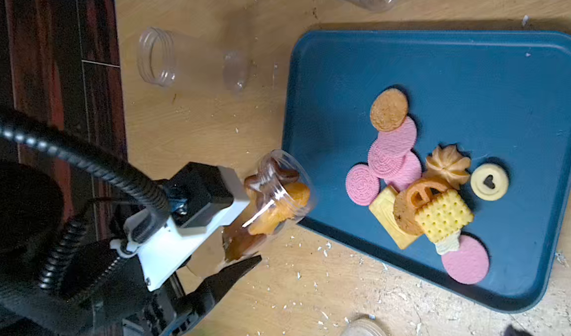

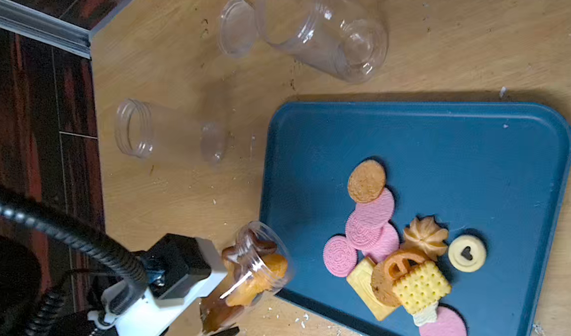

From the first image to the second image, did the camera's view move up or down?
up
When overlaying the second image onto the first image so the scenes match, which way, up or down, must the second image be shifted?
up
